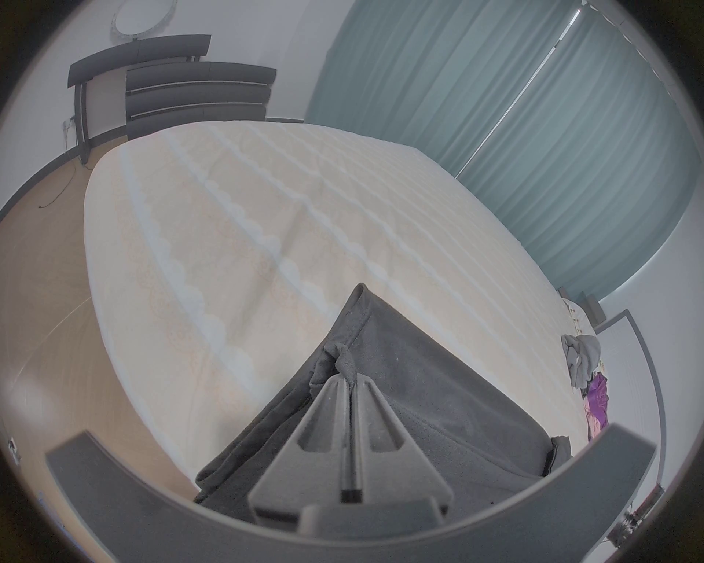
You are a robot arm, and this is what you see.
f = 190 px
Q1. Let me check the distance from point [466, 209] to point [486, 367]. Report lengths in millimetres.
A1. 604 millimetres

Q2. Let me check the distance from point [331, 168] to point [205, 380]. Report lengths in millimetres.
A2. 341 millimetres

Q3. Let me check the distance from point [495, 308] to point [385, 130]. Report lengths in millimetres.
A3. 1703 millimetres

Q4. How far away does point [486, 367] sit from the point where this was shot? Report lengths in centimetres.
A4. 19.4 centimetres

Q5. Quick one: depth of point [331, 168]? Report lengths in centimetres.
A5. 30.5 centimetres

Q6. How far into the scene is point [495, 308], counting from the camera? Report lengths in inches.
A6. 11.1 inches

